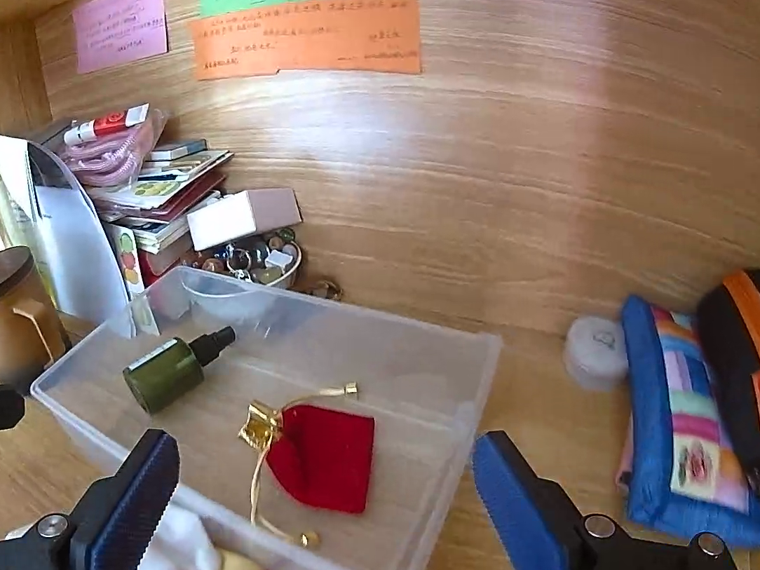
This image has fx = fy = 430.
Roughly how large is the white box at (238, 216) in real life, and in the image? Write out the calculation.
Real size: about 9.7 cm
Opposite edges: (190, 230), (295, 200)
Size in pixels = sqrt((295 - 190)^2 + (230 - 200)^2) = 109 px
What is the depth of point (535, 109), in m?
0.256
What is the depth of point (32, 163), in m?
0.285
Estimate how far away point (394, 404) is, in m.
0.303
